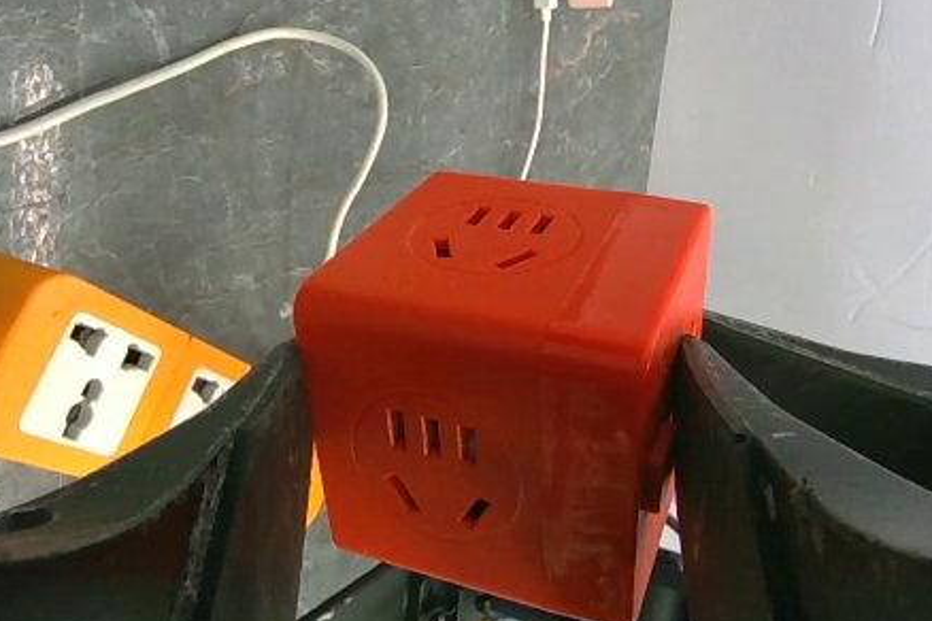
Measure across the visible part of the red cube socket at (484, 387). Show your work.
Actual size ≈ 7.3 cm
Edges: (449, 580), (522, 183)
Apparent size = √((522 - 449)² + (580 - 183)²) = 404 px
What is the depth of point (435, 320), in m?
0.12
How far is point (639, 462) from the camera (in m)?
0.12
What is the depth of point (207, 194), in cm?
29.4
